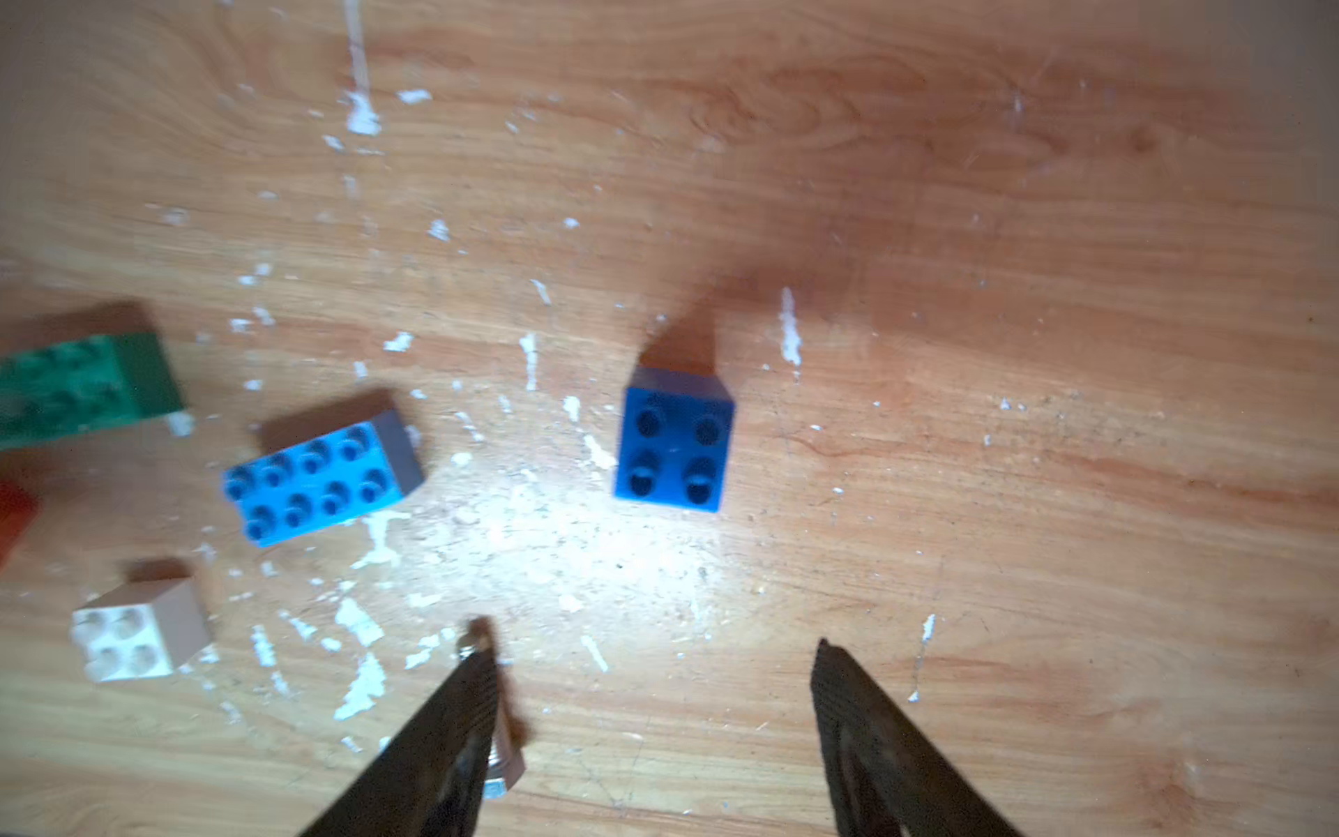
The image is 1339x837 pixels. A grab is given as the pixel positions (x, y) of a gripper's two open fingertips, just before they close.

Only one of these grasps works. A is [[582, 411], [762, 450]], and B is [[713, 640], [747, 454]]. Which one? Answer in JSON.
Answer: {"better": "A", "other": "slips"}

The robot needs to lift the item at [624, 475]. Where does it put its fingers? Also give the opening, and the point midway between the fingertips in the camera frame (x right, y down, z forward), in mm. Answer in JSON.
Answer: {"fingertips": [[593, 412], [752, 439]], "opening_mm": 53, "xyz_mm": [6, 5, 156]}

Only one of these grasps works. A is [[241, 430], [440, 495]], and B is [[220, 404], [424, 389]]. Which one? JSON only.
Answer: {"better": "A", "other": "slips"}

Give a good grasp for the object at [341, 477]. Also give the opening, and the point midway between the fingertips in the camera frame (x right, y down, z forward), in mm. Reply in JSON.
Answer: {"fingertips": [[306, 409], [364, 535]], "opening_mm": 53, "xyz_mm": [-131, 25, 192]}

